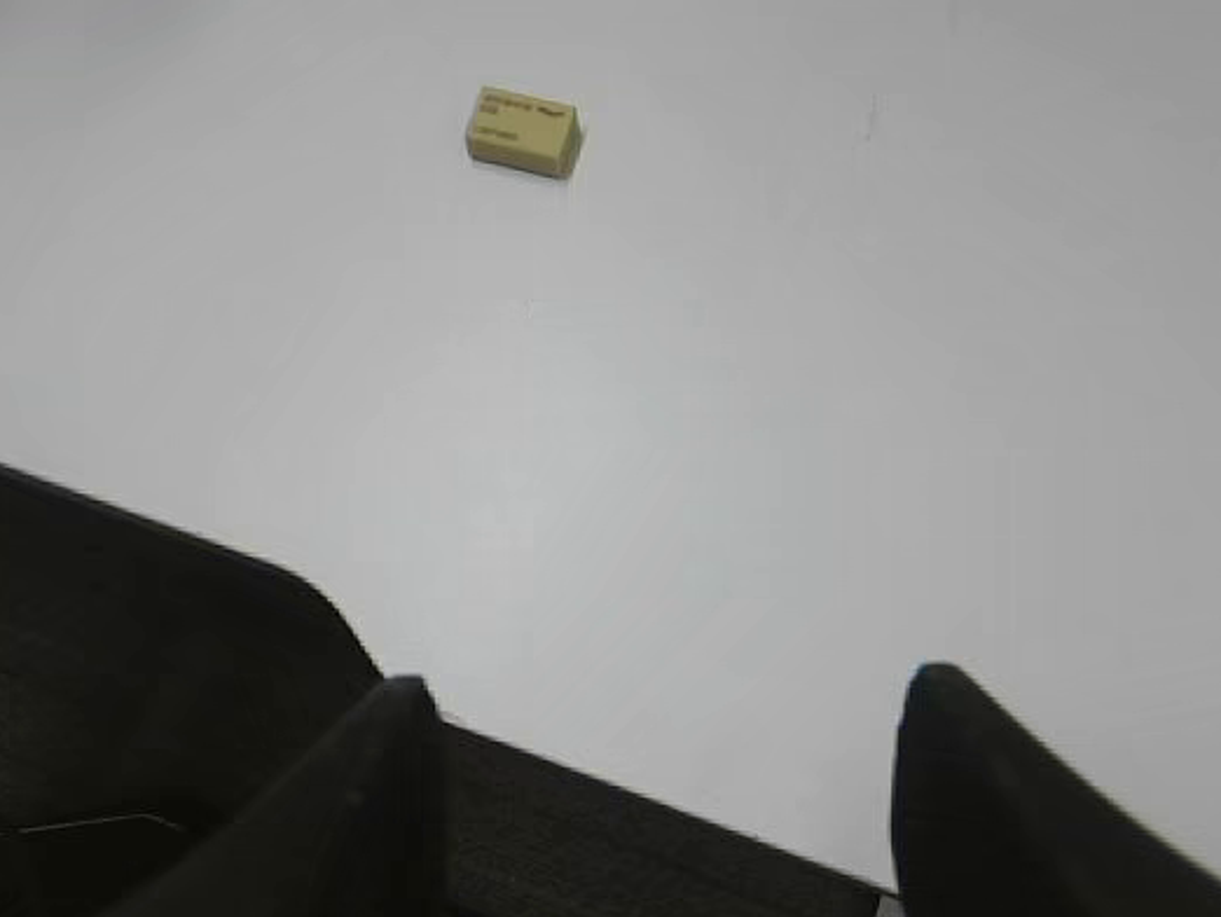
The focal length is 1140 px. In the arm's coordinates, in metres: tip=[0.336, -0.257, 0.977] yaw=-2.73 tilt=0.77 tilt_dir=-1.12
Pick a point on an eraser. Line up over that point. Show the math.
Eraser: pixel (520, 129)
Going straight down, the gripper lands at: (698, 910)
Error right in the image ≈ -0.050 m
Error up in the image ≈ 0.221 m
Image right, in the arm's axes = (cos(yaw), sin(yaw)) = (cos(-2.73), sin(-2.73)) = (-0.916, -0.400)
Image up, in the arm's axes = (-sin(yaw), cos(yaw)) = (0.400, -0.916)
Move = error right * image right + error up * image up = -0.050 * (-0.916, -0.400) + 0.221 * (0.400, -0.916) = (0.134, -0.182) m
Goal = tip + move = (0.336, -0.257) + (0.134, -0.182) = (0.470, -0.439) m
Length of the move = sqrt(0.134^2 + (-0.182)^2) = 0.226 m
Already lined up (within 0.02 m)? 0.226 >= 0.02, so no
